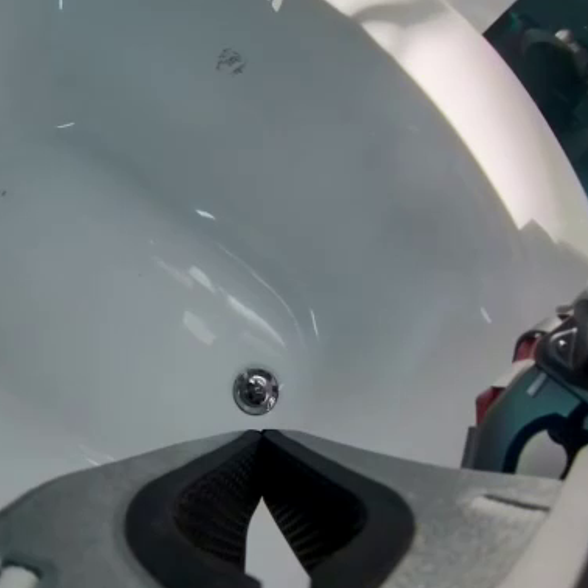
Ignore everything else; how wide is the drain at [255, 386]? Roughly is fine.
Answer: 7 centimeters
